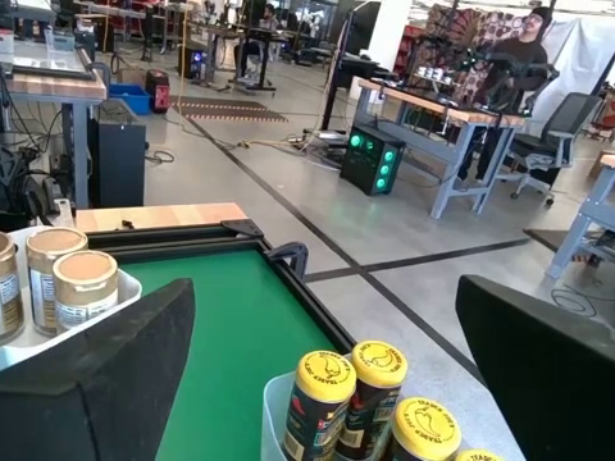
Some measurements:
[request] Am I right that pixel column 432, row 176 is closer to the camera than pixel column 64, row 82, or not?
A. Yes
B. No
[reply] B.
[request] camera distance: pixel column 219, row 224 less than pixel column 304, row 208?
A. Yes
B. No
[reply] A.
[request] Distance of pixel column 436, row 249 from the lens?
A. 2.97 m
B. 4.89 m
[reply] A.
